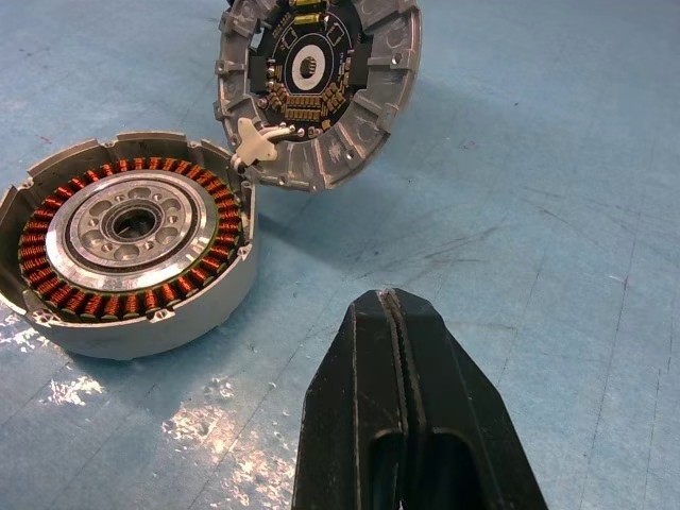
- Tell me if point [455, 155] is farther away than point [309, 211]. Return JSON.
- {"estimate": true}
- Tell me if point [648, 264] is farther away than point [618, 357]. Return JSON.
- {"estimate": true}
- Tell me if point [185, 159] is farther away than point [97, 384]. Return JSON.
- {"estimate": true}
